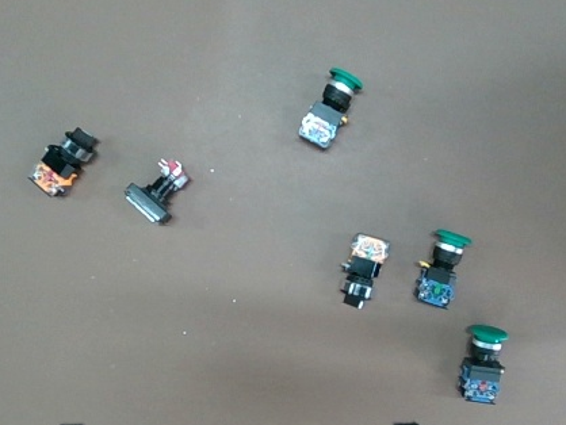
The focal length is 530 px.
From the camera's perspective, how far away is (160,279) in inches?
22.93

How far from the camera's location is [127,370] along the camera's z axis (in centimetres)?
58.4

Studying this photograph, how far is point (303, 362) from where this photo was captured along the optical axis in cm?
57.6

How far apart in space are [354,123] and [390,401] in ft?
1.012

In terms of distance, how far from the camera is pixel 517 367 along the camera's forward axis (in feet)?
1.856

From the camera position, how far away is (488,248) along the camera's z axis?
0.567 metres

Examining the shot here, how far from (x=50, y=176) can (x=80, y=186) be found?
3.5 centimetres

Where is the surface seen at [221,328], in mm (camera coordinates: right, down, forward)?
(-69, 130, 580)

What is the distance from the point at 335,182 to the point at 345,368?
0.207m

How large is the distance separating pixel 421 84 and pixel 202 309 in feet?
1.118

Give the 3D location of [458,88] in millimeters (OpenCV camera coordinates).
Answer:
(186, -130, 569)

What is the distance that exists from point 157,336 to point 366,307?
0.775 feet

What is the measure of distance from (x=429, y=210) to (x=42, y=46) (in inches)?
18.20

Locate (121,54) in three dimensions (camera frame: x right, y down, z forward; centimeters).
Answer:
(-17.8, -17.2, 58.4)

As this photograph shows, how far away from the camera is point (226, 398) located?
579mm

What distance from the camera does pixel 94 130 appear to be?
58.5 cm

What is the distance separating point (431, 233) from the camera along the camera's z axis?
22.43 inches

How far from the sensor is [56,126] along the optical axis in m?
0.587
